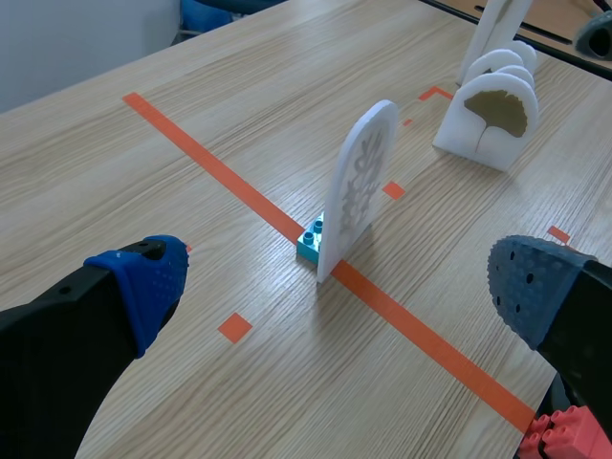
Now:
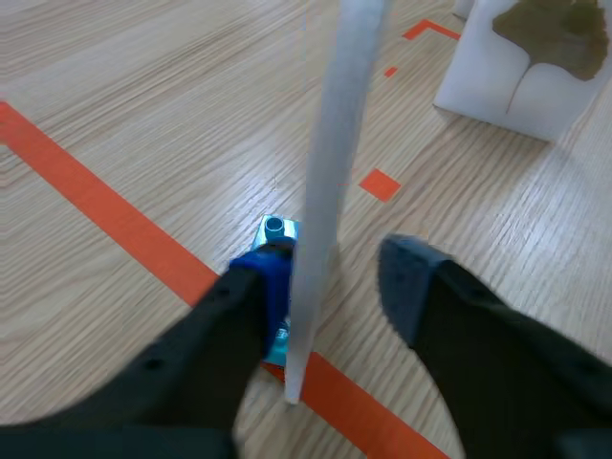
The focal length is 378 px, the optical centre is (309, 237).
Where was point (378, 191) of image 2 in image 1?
[392, 194]
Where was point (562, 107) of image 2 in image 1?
[508, 151]
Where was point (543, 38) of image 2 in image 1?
[492, 113]
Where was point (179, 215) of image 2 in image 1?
[284, 198]
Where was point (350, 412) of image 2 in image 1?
[369, 294]
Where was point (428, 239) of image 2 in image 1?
[418, 220]
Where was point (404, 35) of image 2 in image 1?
[419, 98]
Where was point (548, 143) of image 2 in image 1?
[502, 172]
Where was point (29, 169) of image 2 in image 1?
[203, 170]
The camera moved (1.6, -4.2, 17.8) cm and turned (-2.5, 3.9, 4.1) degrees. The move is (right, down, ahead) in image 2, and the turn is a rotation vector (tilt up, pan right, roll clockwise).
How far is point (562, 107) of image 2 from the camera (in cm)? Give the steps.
Match in image 1: (508, 151)
Lens distortion: small
Corrected for the turn = (508, 151) rotated by (2.5, -3.9, -4.1) degrees = (471, 124)
Parallax in x = 471 - 562 = -91 px
Pixels from centre = 471 - 309 = 162 px
Depth = (focal length * move right - pixels from centre * move ahead) / parallax = (378 * 1.6 - 162 * 17.8) / (-91) = (604.8 - 2883.6) / (-91) = -2278.8 / (-91) = 25.0 cm
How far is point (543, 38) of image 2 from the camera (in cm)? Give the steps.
Match in image 1: (492, 113)
Lens distortion: small
Corrected for the turn = (492, 113) rotated by (2.5, -3.9, -4.1) degrees = (454, 87)
Parallax in x = 454 - 543 = -89 px
Pixels from centre = 454 - 309 = 145 px
Depth = (focal length * move right - pixels from centre * move ahead) / parallax = (378 * 1.6 - 145 * 17.8) / (-89) = (604.8 - 2581) / (-89) = -1976.2 / (-89) = 22.2 cm
